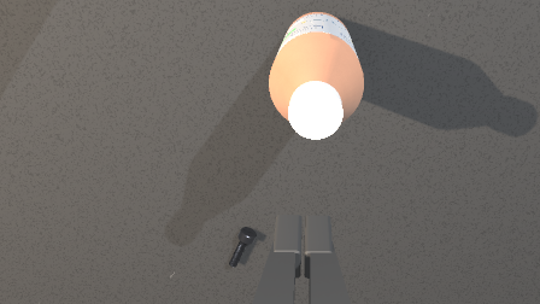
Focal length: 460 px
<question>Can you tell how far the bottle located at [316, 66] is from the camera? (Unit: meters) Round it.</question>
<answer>0.27 m</answer>
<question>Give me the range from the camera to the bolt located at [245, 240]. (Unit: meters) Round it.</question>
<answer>0.50 m</answer>
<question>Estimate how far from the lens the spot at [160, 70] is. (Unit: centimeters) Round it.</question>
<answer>46 cm</answer>
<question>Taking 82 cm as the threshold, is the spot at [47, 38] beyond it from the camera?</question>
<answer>no</answer>
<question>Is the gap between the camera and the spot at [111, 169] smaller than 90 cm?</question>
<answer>yes</answer>
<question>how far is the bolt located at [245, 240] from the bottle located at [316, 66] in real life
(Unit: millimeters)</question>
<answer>279 mm</answer>
